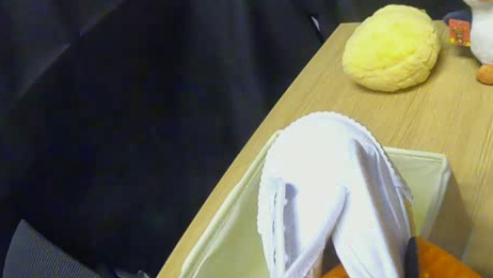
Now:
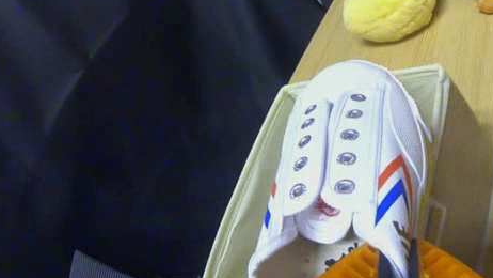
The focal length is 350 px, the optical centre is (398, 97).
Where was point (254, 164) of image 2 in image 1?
[236, 196]
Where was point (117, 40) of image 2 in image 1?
[111, 23]
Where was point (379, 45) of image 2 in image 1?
[371, 92]
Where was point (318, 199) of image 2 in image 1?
moved
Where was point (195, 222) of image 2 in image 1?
[145, 220]
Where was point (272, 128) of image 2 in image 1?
[256, 162]
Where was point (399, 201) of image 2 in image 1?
moved
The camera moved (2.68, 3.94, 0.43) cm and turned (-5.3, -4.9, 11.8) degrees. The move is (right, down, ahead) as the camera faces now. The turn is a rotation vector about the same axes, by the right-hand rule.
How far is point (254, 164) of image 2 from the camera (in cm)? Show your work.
In image 1: (236, 196)
Lens distortion: too large to triangulate
Depth ~ 30.6 cm
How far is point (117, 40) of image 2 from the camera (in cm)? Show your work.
In image 1: (111, 23)
Lens distortion: too large to triangulate
Depth ~ 65.4 cm
